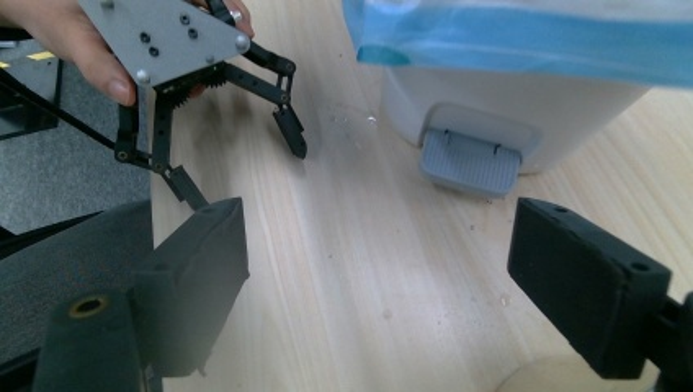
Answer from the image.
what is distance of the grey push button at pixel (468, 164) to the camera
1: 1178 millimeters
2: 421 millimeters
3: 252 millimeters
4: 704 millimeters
3
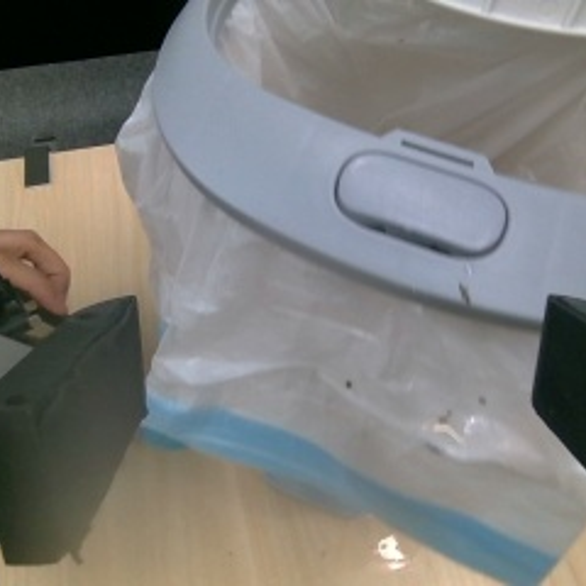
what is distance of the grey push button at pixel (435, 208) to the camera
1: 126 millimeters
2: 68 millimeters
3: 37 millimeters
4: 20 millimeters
1
